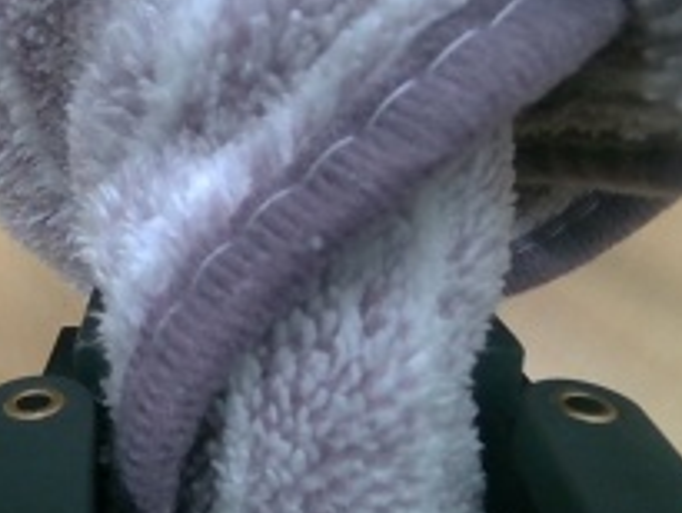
A string stretched from the towel @ (304,304) to pixel (151,284) would measure 0.014 metres.
The camera is separated from pixel (118,244) by 0.070 metres.
Comparing pixel (164,208) with pixel (647,374), the object at greater depth is pixel (647,374).
The photo places pixel (380,381) at a depth of 0.068 metres.
The distance between the camera and the towel @ (304,304) comes out to 0.067 metres.
In the real scene, pixel (647,374) and pixel (567,398) are separated by 0.104 metres, point to point.
The camera is separated from pixel (583,404) by 0.079 metres.
In this image, the depth of pixel (151,284) is roughly 0.066 metres.
